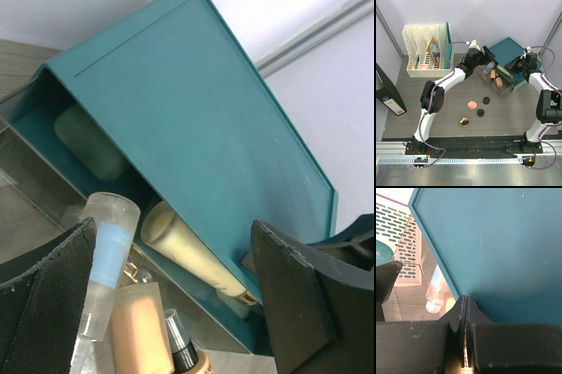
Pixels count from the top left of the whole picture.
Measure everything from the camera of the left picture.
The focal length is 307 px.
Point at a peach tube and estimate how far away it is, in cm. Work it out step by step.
Location: (139, 328)
Endpoints: (110, 336), (165, 326)
Apparent span = √((165 - 110)² + (336 - 326)²) = 56 px
Actual span ≈ 3.9 cm
Distance = focal length × actual span / apparent span = 307 × 3.9 / 56 = 21.4 cm
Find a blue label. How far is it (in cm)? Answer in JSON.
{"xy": [109, 250], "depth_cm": 19.5}
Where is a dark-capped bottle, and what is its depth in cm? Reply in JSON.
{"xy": [184, 343], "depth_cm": 23.4}
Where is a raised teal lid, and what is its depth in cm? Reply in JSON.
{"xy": [190, 131], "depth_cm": 24.9}
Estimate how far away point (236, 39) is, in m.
0.340
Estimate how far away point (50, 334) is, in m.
0.093
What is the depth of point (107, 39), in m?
0.210
